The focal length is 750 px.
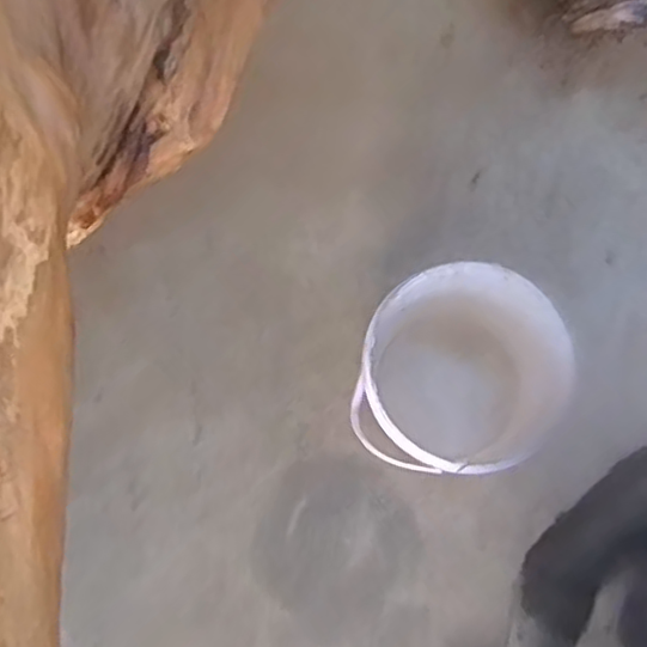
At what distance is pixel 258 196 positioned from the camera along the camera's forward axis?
29.00 inches

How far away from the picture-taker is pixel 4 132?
18.4cm

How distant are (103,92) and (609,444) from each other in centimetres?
53.9

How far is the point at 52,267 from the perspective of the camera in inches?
7.35

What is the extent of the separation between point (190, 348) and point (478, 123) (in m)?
0.37

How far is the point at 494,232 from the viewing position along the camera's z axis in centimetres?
73.4

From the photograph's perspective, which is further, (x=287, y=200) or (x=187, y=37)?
(x=287, y=200)

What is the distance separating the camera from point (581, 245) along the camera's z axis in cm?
74.6

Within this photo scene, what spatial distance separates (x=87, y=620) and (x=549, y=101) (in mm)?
669

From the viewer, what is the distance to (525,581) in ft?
0.80

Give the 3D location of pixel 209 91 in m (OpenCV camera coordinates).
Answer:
(-0.068, -0.139, 0.445)

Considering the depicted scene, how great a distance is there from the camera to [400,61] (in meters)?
0.75

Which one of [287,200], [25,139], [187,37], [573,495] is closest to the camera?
[25,139]

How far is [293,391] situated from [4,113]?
0.53 meters

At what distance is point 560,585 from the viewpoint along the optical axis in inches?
9.33

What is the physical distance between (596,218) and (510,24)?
226 mm

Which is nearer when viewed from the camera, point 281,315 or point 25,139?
point 25,139

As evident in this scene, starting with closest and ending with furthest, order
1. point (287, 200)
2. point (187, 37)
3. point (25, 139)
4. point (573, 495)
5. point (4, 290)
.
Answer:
point (4, 290) → point (25, 139) → point (187, 37) → point (573, 495) → point (287, 200)

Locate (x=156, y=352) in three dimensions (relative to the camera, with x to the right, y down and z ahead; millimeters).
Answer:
(-160, 27, 719)

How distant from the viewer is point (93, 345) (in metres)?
0.72

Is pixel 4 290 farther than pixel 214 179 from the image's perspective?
No

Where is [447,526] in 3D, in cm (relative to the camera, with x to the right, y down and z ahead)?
(11.2, 18.2, 67.2)

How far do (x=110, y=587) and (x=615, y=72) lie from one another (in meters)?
0.71
